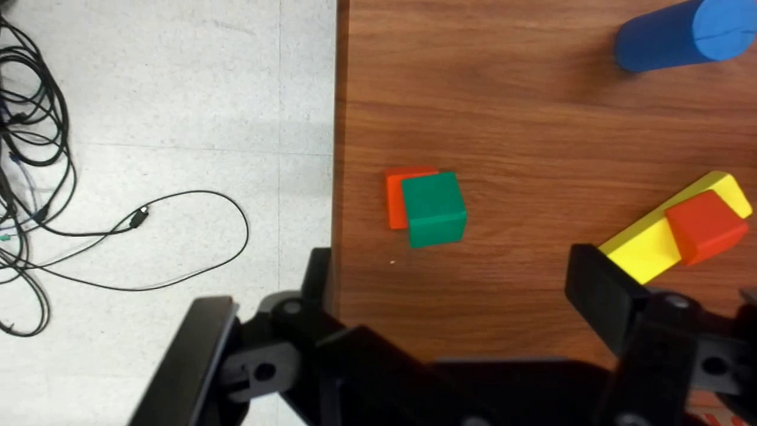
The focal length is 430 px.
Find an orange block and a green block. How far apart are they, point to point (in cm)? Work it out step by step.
Orange block: at (708, 226), depth ≈ 24.2 cm
Green block: at (434, 206), depth ≈ 22.6 cm
Gap across the image ≈ 15.5 cm
Depth gap = 24.2 − 22.6 = 1.6 cm
Straight-line distance = √(gap across the image² + depth gap²) = √(15.5² + 1.6²) = 15.6 cm
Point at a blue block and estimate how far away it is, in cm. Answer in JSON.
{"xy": [698, 31], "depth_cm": 18.9}
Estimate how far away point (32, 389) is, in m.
1.11
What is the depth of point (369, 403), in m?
0.08
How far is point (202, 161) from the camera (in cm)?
98.9
